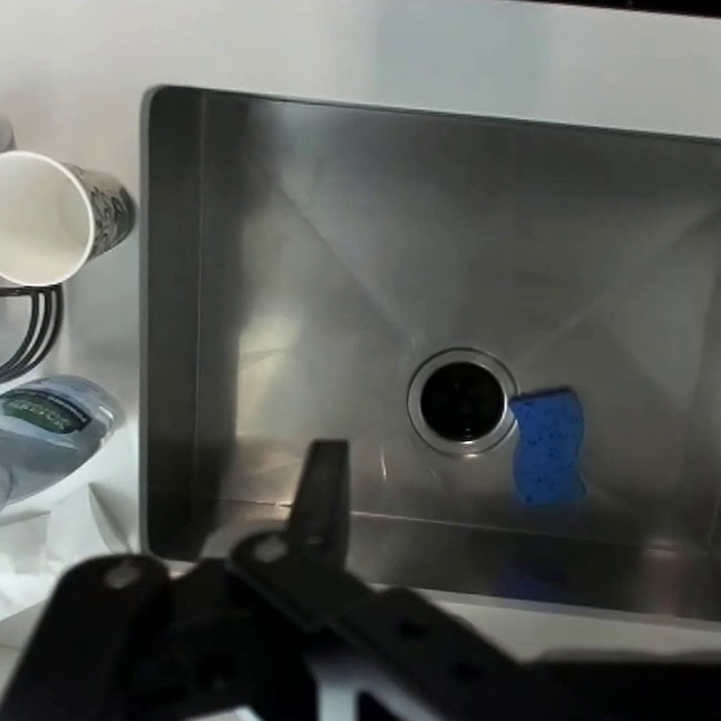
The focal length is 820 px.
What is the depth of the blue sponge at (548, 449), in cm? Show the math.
True size ≈ 12.4 cm
Opposite edges: (546, 390), (550, 505)
Size in the image = √((550 - 546)² + (505 - 390)²) = 115 px
Distance = focal length · true size / size in the image = 820 · 12.4 / 115 = 88.4 cm
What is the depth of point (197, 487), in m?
0.88
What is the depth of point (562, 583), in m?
0.82
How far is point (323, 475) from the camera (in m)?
0.14
